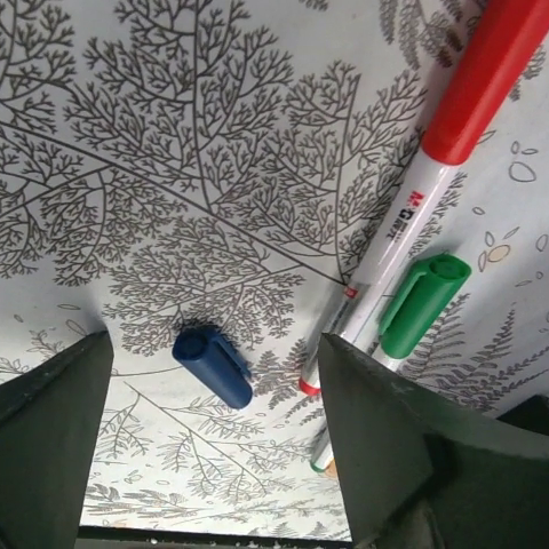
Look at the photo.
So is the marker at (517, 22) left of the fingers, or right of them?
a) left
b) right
b
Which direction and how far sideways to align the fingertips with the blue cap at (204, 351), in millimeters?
2 mm to the left
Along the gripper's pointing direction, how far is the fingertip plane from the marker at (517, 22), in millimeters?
10 mm
